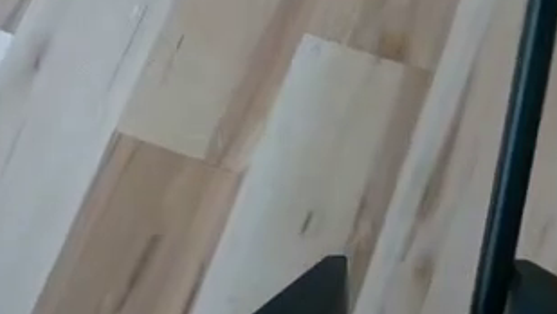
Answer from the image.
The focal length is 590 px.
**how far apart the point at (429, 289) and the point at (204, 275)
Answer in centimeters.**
6.6cm

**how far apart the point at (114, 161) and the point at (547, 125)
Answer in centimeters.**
13.3cm

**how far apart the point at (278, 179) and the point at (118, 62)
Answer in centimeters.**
6.5cm

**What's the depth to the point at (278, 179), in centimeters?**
17.9cm

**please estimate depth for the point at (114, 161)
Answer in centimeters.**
18.9cm

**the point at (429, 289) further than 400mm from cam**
no

